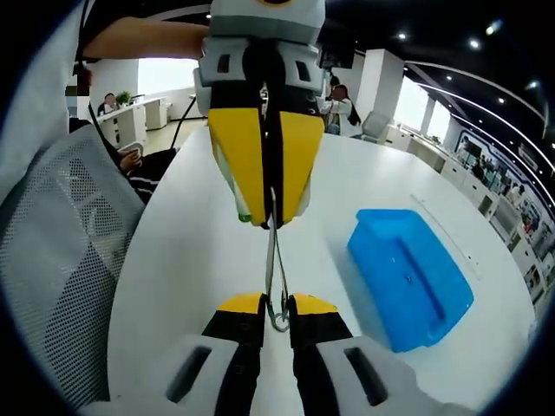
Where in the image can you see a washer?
[277,324]

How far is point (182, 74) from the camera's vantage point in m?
2.801

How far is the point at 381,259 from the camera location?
0.157m

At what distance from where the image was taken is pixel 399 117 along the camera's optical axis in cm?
352.0

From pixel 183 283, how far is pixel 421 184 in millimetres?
682

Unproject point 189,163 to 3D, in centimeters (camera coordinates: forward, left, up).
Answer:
(34.4, 18.8, 10.2)

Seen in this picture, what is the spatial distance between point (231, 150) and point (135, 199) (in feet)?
0.795

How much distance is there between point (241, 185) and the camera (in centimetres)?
6.8

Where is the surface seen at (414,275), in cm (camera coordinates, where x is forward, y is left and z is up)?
(18.8, -18.4, -8.6)

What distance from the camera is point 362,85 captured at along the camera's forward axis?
3175mm

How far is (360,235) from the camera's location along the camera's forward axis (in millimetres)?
193

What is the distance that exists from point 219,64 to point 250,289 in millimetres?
178

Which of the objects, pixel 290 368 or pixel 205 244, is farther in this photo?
pixel 205 244

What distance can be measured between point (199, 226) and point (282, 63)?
0.645 feet

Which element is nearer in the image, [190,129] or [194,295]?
[194,295]

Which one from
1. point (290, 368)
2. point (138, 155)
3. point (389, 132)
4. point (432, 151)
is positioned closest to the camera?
point (290, 368)

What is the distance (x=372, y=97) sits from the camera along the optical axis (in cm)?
301.0

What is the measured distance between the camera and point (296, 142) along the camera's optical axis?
74mm
